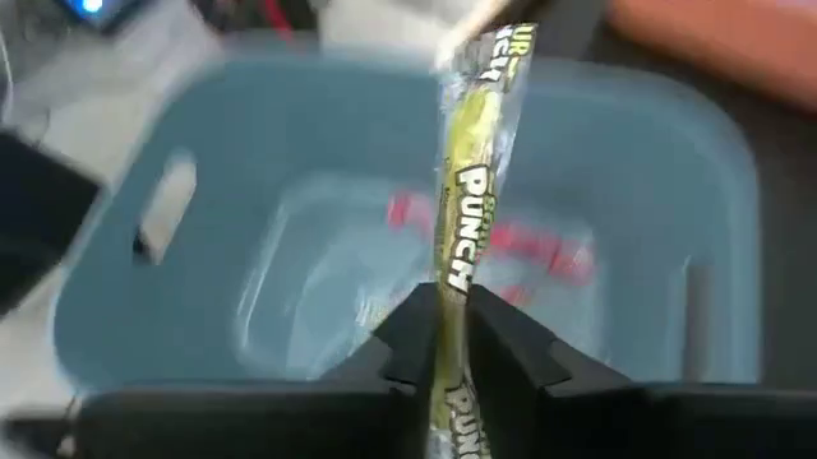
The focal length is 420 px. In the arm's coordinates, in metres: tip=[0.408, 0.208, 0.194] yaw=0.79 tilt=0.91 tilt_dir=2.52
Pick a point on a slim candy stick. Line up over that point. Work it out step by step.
Slim candy stick: at (469, 191)
Where the gripper would land: (450, 305)
Error right in the image: about 0.009 m
Error up in the image: about 0.020 m
Image right, in the arm's axes = (cos(yaw), sin(yaw)) = (cos(0.79), sin(0.79)) = (0.704, 0.710)
Image up, in the arm's axes = (-sin(yaw), cos(yaw)) = (-0.710, 0.704)
Move = error right * image right + error up * image up = 0.009 * (0.704, 0.710) + 0.020 * (-0.710, 0.704) = (-0.008, 0.020) m
New position = tip + move = (0.408, 0.208) + (-0.008, 0.020) = (0.400, 0.228) m
Distance to move = sqrt((-0.008)^2 + 0.020^2) = 0.022 m
Lined up before the move (within 0.02 m)? 0.022 >= 0.02, so no
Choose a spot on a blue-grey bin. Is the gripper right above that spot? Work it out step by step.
Blue-grey bin: at (115, 276)
Where the gripper would land: (450, 305)
Error right in the image: about -0.174 m
Error up in the image: about 0.048 m
Image right, in the arm's axes = (cos(yaw), sin(yaw)) = (cos(0.79), sin(0.79)) = (0.704, 0.710)
Image up, in the arm's axes = (-sin(yaw), cos(yaw)) = (-0.710, 0.704)
Move = error right * image right + error up * image up = -0.174 * (0.704, 0.710) + 0.048 * (-0.710, 0.704) = (-0.157, -0.090) m
New position = tip + move = (0.408, 0.208) + (-0.157, -0.090) = (0.251, 0.118) m
Distance to move = sqrt((-0.157)^2 + (-0.090)^2) = 0.181 m
Lined up (within 0.02 m)? 0.181 >= 0.02, so no
